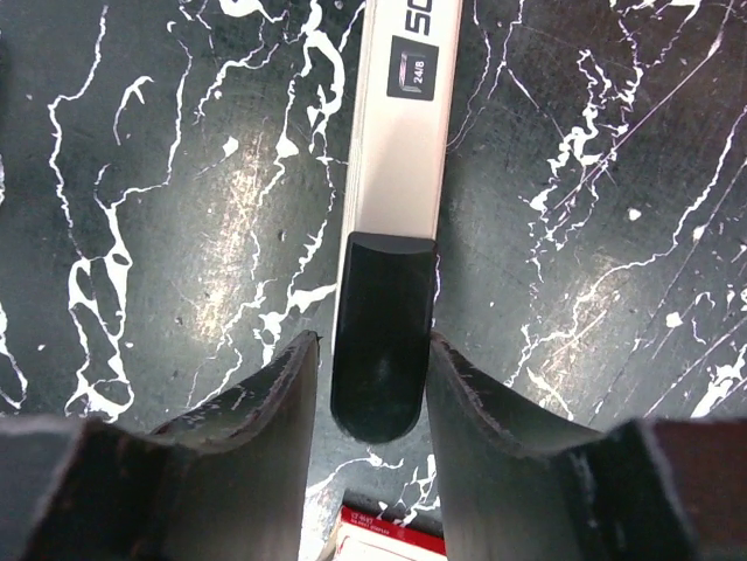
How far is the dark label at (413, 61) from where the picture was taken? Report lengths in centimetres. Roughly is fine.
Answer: 13
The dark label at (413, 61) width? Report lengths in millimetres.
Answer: 13
